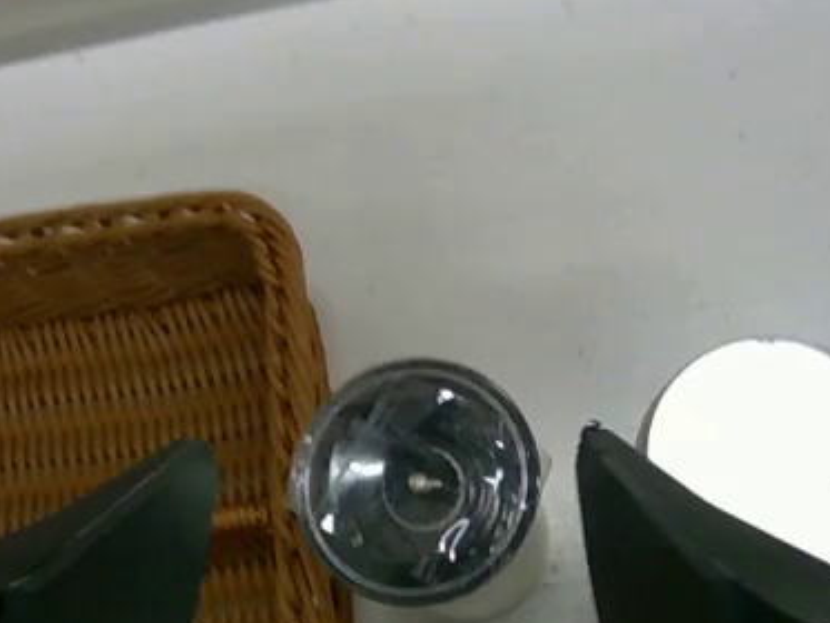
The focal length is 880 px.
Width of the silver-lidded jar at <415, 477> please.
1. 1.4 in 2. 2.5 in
2

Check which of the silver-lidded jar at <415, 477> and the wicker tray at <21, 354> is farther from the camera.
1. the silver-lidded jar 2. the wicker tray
2

